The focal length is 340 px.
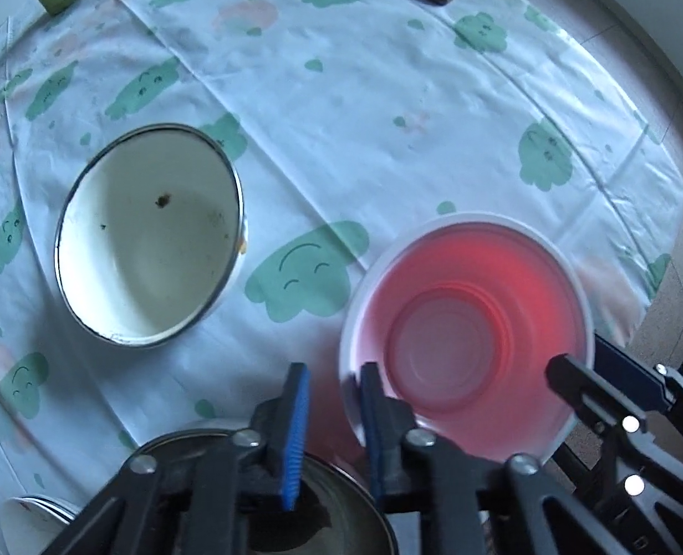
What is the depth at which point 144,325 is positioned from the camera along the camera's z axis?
0.168 metres

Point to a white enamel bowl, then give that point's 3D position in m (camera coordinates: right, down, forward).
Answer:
[149,236], at (-0.113, -0.025, 0.177)

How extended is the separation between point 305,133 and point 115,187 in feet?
0.376

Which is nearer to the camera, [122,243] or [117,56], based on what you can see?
[122,243]

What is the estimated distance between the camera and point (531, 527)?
1.70 inches

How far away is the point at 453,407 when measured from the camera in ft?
0.512

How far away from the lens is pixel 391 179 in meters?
0.185

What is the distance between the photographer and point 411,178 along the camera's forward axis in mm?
185

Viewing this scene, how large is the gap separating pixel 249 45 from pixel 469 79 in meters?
0.158

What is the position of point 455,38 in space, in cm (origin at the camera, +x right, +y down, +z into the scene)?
(8.9, -18.5, 20.4)

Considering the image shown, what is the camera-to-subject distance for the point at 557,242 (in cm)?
18.3

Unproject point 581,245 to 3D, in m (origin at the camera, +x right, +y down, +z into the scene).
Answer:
(0.159, -0.023, 0.184)

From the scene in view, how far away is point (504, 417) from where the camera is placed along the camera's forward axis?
0.134 metres

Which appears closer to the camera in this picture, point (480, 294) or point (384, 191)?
point (480, 294)

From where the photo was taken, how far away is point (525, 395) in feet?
0.434

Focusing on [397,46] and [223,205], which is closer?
[223,205]

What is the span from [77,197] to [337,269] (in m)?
0.146

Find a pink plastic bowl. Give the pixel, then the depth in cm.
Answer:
(470, 330), 15.8 cm

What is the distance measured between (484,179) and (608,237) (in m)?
0.108
